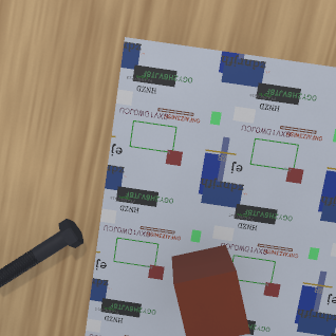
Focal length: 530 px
1. Distance of the block seen at (209, 295) from the lens? Give it in cm. Roughly is fine. Digits only.
21
2. From where this photo was taken, how far away is the point at (219, 185)? Give it in cm. Roughly is fine. Digits only.
24
3. Camera-to-bolt seen at (39, 253) range? Give it in cm. Roughly is fine. Digits only.
25
4. Checking: how far is the book seen at (281, 216) from my camera right now? Give it in cm. Roughly is fine. Digits only.
24
